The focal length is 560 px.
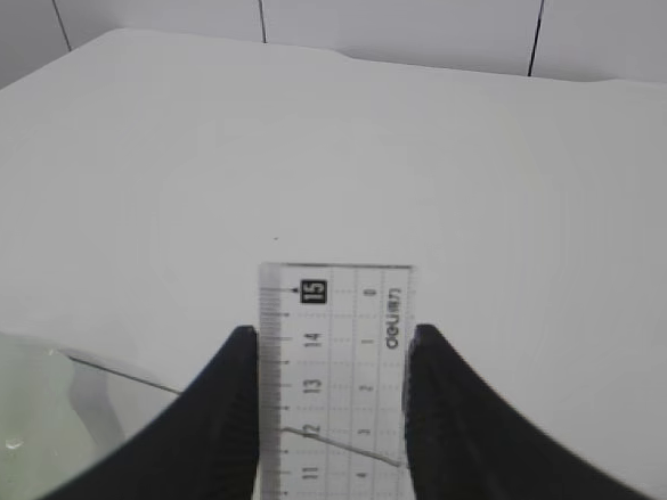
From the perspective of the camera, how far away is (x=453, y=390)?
0.296 feet

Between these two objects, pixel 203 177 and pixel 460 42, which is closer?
pixel 203 177

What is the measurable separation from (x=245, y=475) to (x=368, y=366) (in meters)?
0.031

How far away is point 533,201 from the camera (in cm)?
53.6

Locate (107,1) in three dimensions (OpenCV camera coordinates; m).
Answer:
(-0.392, -0.432, 0.964)

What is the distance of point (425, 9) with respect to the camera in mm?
763

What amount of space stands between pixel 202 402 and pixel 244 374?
1.0cm

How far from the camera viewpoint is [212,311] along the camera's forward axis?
45.1 cm

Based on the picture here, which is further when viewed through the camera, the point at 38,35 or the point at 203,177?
the point at 38,35

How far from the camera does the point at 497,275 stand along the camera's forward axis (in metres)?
0.462

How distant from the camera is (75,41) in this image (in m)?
1.056

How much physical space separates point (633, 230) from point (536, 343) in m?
0.169

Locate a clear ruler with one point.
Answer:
(334, 366)

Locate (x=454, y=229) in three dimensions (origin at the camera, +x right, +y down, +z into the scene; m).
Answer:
(0.111, -0.019, 0.511)

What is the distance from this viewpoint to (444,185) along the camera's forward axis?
0.565 m

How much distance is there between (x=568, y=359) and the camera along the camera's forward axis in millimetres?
394

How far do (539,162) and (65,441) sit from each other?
0.493m

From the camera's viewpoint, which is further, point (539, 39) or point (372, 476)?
point (539, 39)
